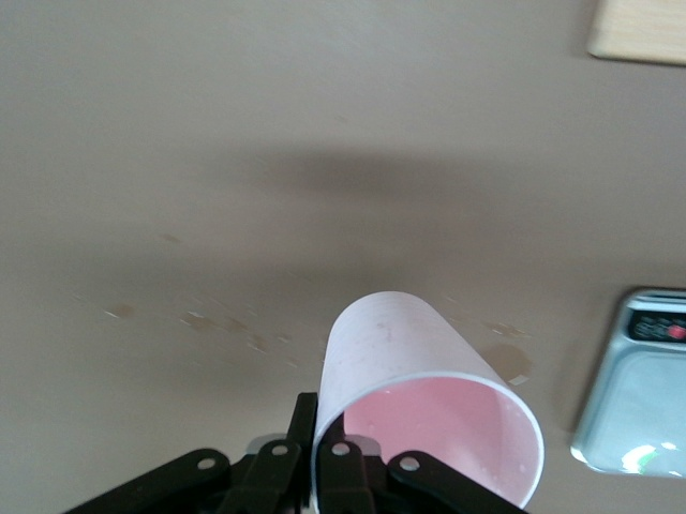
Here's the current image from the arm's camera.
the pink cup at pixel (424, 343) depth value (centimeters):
15
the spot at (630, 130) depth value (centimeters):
32
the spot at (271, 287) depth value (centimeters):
38
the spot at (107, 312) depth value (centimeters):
40
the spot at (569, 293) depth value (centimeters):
38
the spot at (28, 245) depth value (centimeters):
37
